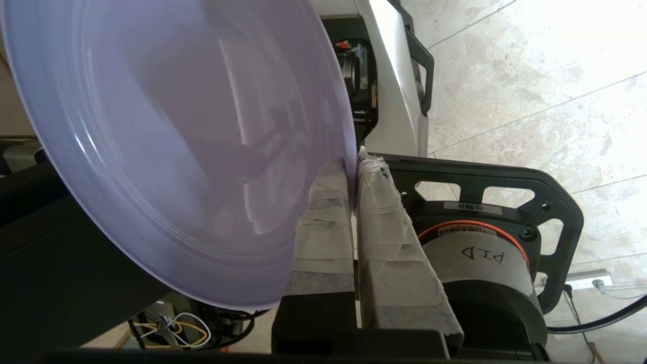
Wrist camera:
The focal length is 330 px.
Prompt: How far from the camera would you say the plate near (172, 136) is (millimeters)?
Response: 207 mm

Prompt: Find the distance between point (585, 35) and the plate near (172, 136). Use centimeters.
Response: 102.7 cm

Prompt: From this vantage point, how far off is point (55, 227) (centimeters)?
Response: 21.9 cm

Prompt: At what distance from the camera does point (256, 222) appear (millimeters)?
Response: 204 mm

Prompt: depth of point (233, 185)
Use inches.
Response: 8.2 in

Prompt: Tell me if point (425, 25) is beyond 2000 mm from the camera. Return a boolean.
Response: False

